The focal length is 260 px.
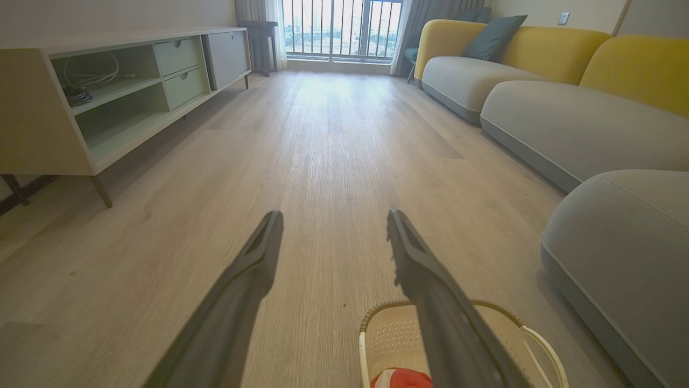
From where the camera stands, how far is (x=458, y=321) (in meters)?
0.063

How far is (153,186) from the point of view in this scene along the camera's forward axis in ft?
3.515

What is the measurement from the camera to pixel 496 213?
101.3 centimetres

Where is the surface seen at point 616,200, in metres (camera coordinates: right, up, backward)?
(0.570, -0.027, -0.521)

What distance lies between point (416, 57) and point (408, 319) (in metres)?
3.338

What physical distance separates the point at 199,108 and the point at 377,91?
166.7 centimetres

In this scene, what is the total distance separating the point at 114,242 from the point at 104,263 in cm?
8.6

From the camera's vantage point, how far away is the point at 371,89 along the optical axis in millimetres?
2843

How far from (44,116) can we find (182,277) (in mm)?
598

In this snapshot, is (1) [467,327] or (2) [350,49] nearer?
(1) [467,327]

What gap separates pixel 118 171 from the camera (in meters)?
1.162

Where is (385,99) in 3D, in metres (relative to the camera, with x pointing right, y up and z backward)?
(0.411, 0.828, -2.489)

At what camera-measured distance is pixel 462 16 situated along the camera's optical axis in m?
3.243

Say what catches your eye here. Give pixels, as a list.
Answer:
- long low cabinet (108, 108)

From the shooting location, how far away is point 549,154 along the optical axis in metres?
1.180

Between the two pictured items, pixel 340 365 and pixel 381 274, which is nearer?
pixel 340 365

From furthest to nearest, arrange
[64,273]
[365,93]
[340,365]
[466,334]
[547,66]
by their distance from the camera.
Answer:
1. [365,93]
2. [547,66]
3. [64,273]
4. [340,365]
5. [466,334]

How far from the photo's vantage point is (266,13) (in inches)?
125.53
